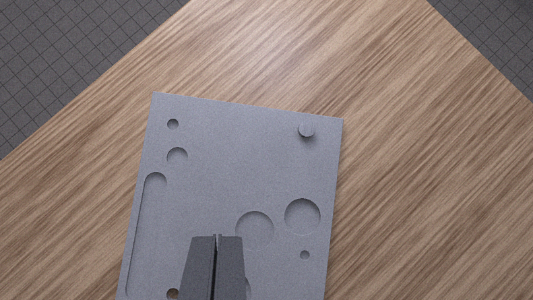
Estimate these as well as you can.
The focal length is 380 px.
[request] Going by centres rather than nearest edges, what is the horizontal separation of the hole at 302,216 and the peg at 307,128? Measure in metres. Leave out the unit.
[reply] 0.074
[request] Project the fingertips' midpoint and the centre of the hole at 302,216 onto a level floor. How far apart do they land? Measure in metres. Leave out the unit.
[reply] 0.060
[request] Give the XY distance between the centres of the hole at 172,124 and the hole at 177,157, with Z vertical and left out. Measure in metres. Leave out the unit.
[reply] 0.029
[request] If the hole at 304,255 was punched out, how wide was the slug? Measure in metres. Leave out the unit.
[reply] 0.008
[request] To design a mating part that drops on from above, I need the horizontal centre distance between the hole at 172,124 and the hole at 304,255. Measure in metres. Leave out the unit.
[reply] 0.157
